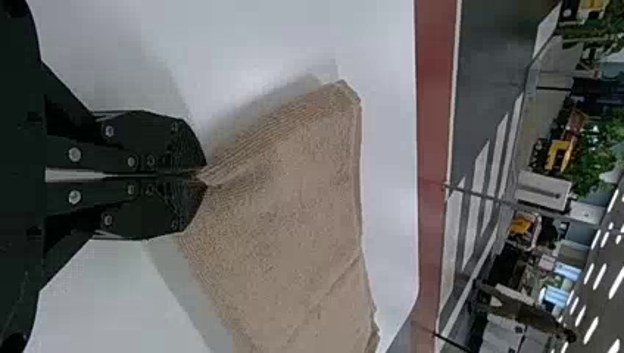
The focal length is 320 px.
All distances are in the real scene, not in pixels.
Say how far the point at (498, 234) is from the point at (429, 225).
Around 5.02m.
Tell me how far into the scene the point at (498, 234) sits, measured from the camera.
7.24m or so.
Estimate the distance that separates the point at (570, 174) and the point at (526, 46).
approx 5.16m
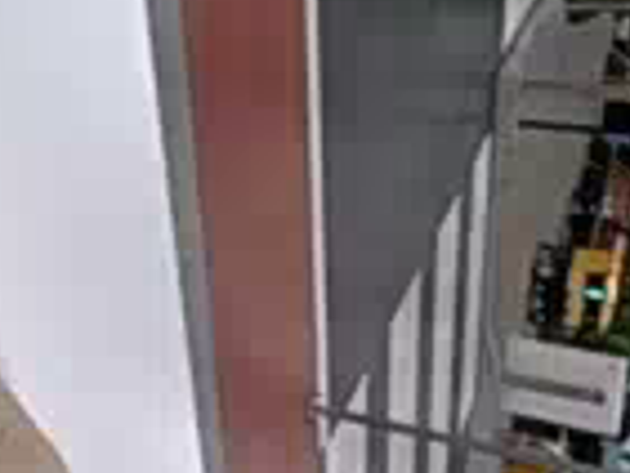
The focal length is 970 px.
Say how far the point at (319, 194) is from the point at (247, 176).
Around 0.71m.
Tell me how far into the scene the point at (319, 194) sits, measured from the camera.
3.48m or so.
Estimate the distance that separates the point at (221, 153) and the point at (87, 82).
approx 2.15m
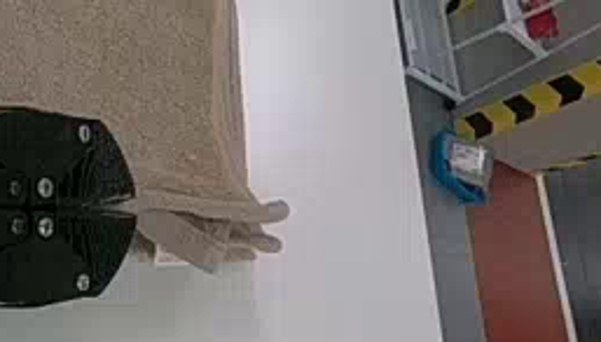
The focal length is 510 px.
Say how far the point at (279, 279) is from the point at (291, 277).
Around 0.01m.
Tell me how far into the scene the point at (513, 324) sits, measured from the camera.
2.16m or so.
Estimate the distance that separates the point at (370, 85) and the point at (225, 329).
approx 0.26m
